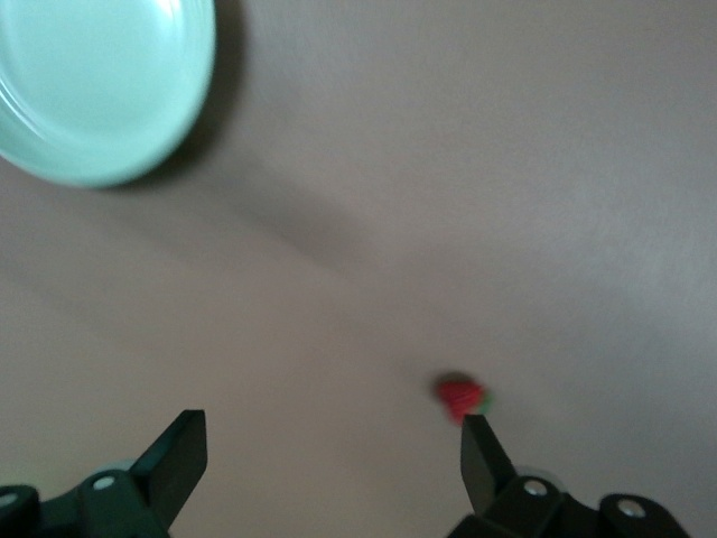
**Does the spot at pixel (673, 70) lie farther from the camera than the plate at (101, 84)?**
no

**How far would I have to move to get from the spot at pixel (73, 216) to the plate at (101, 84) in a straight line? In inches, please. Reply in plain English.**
A straight line from the spot at pixel (73, 216) to the plate at (101, 84) would be 3.8 in long.

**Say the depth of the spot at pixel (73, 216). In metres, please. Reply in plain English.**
In this image, the depth of the spot at pixel (73, 216) is roughly 0.316 m.

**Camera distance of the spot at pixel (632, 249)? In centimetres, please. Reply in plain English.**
The spot at pixel (632, 249) sits 27.0 cm from the camera.

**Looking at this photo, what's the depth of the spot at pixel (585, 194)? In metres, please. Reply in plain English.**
Looking through the camera, the spot at pixel (585, 194) is about 0.265 m away.

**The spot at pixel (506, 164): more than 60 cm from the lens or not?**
no

